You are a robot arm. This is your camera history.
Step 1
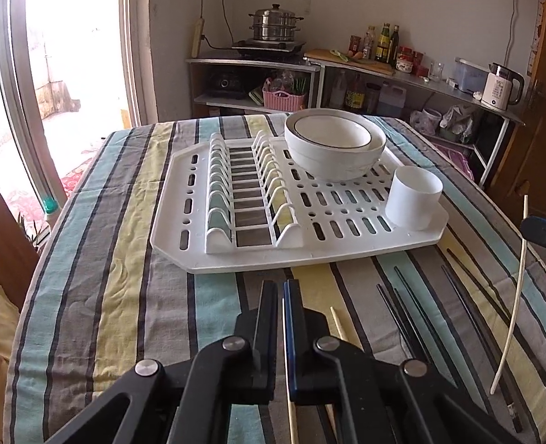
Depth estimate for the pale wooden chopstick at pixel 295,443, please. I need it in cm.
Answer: 16.8 centimeters
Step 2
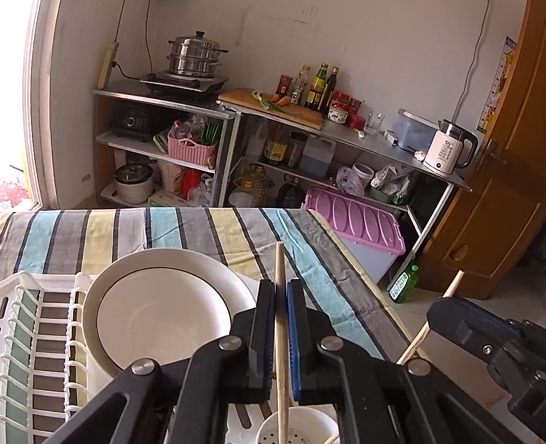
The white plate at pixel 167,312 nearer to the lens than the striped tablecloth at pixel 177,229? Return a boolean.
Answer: true
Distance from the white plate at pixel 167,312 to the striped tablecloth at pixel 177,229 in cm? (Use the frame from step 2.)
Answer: 19.9 centimeters
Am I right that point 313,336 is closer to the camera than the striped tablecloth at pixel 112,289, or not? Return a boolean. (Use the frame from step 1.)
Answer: true
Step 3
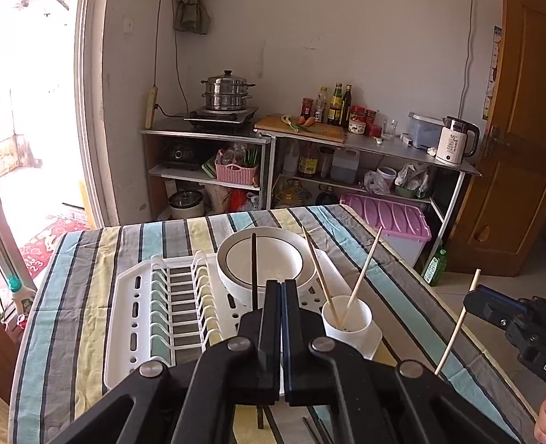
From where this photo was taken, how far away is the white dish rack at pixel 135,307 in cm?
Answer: 40.2 centimeters
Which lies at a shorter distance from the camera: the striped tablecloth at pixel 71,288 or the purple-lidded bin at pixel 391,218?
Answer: the striped tablecloth
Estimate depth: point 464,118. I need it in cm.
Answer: 143.2 centimeters
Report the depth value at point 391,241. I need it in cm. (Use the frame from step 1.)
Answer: 32.2 centimeters
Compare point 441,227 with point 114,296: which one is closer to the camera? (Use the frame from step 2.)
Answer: point 114,296
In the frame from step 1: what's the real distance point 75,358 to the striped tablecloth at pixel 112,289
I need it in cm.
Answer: 9.0 centimeters
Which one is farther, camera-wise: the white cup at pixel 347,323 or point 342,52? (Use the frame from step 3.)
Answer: point 342,52
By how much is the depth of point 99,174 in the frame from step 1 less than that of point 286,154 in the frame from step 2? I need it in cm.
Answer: 104.8 centimeters
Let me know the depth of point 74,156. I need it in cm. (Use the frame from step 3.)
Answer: 120.1 centimeters
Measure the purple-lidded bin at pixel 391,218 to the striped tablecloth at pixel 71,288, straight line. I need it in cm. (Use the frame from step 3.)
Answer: 149.6 centimeters
